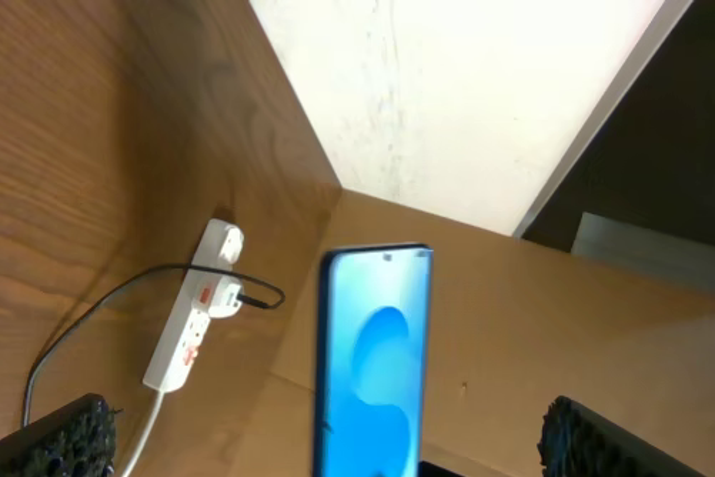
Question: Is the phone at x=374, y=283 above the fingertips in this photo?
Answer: Yes.

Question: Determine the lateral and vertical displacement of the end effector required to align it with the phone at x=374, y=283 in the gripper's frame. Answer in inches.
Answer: The gripper should go 0.7 inches to the right and 1.2 inches down.

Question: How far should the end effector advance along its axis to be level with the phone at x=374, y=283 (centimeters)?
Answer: 11.4 centimeters along the approach axis.

